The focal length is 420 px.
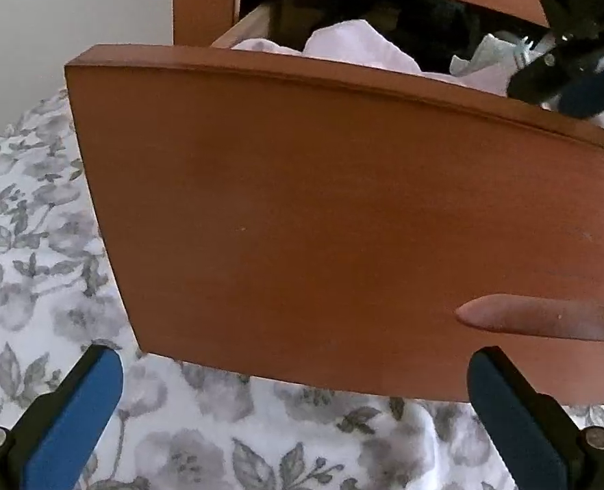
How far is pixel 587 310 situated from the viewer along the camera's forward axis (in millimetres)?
143

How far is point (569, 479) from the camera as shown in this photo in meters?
0.056

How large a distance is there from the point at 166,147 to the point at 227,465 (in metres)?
0.229

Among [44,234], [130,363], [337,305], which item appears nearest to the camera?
[337,305]

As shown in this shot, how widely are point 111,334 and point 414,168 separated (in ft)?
0.967

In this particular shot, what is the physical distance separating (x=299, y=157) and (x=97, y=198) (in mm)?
69

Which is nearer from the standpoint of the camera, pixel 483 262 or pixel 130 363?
pixel 483 262

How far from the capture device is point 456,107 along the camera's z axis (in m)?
0.093

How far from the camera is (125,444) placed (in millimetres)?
251

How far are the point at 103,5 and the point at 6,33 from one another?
23.4cm

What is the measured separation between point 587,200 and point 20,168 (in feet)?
1.936

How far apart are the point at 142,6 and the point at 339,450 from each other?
65.2cm

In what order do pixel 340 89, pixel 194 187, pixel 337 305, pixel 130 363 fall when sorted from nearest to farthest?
pixel 340 89 < pixel 194 187 < pixel 337 305 < pixel 130 363

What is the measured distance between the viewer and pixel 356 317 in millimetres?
150

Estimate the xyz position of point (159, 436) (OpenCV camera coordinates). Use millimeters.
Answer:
(-99, 136, 261)

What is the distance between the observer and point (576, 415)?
28.9 centimetres

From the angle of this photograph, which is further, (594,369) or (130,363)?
(130,363)

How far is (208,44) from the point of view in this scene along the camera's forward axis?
0.862ft

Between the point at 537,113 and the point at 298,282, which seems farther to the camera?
the point at 298,282

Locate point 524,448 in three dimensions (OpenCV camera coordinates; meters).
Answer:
(0.049, 0.045, 0.075)

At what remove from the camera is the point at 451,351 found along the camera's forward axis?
0.159m

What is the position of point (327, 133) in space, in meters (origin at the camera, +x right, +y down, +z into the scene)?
(0.007, -0.028, 0.103)

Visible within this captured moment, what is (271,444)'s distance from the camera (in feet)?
0.884
